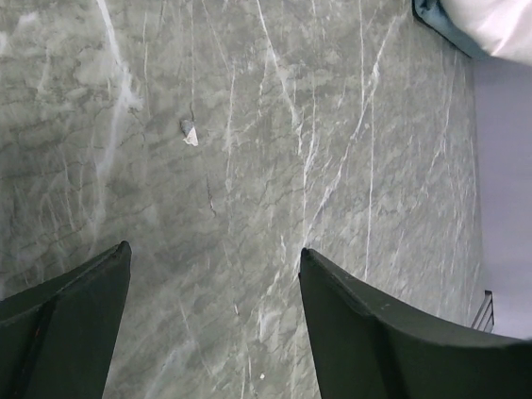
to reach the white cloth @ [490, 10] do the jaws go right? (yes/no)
Yes
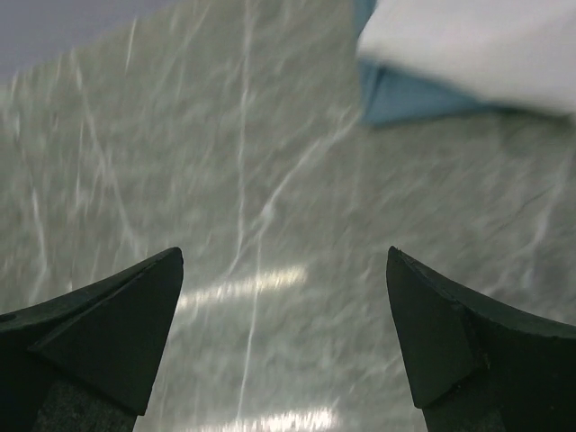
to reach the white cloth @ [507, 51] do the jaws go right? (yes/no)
Yes
